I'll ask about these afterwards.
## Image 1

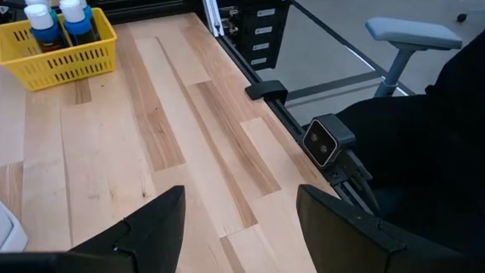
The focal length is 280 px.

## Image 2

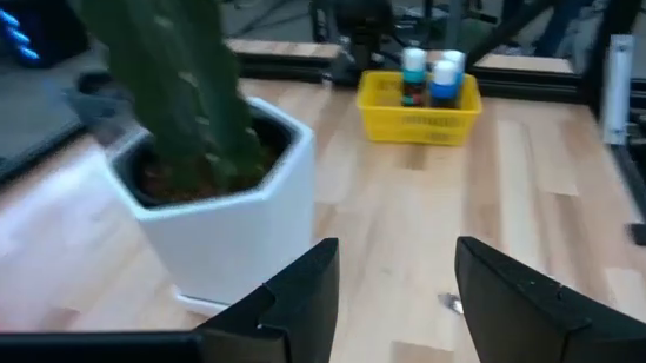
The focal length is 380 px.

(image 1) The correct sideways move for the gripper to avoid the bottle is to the right.
